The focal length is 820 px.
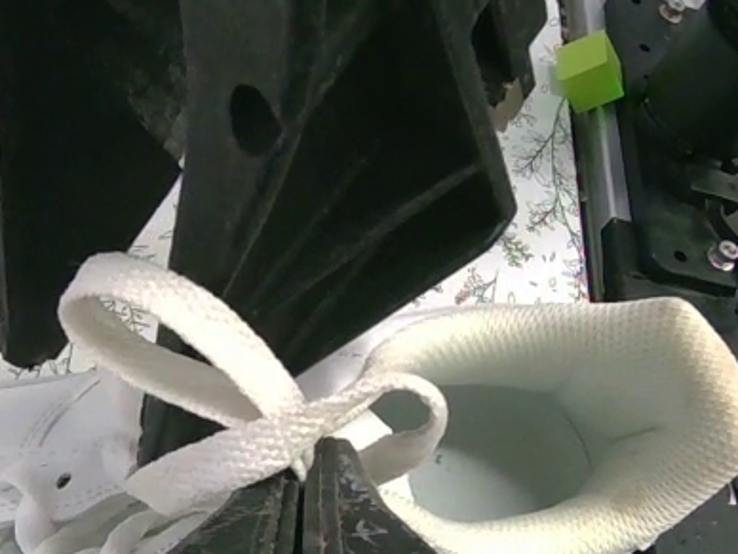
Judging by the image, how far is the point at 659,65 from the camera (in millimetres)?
415

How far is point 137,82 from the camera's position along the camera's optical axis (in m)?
0.15

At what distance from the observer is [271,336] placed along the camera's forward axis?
0.439 feet

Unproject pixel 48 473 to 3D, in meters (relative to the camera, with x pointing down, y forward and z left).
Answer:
(0.043, 0.173, 0.071)

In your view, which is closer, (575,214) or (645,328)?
(645,328)

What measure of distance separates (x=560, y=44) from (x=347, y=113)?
0.37 meters

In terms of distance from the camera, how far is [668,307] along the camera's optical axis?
199 millimetres

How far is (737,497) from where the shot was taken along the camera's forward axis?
1.045 ft

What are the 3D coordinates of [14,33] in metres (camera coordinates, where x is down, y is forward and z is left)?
(-0.037, 0.126, 0.054)

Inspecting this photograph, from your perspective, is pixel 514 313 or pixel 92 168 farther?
pixel 514 313

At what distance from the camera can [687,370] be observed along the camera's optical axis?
19.3cm

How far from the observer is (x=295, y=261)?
0.13 m

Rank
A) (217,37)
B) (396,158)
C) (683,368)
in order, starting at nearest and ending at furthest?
1. (217,37)
2. (396,158)
3. (683,368)

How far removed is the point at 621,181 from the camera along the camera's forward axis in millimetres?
404

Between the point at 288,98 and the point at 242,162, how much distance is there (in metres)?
0.01

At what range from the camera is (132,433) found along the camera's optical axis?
0.589ft

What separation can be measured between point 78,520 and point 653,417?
5.35 inches

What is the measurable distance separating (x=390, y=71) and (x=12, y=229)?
74mm

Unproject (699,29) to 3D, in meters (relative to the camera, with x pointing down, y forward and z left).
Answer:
(-0.111, 0.387, -0.148)

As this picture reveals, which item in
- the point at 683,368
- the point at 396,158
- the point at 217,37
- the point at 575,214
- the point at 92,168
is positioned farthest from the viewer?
the point at 575,214

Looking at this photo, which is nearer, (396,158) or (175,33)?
(396,158)

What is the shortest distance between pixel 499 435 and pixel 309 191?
0.567 feet

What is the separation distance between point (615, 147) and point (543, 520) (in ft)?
0.88
